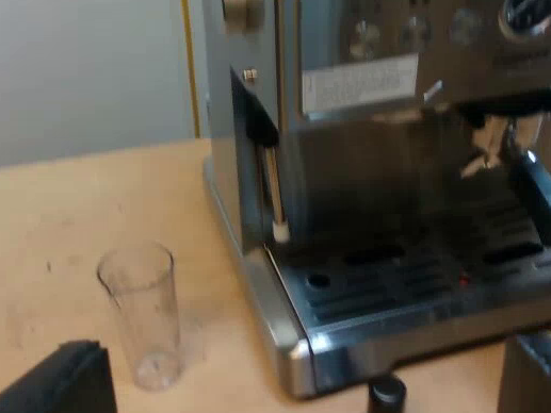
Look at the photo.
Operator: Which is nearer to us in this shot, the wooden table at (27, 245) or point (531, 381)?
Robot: point (531, 381)
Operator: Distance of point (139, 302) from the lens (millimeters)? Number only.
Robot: 453
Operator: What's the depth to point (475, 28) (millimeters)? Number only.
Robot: 360
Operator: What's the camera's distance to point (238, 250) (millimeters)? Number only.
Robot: 557
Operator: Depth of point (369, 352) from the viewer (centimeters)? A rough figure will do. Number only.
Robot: 47
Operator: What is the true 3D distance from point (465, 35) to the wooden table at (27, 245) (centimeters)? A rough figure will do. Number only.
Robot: 47
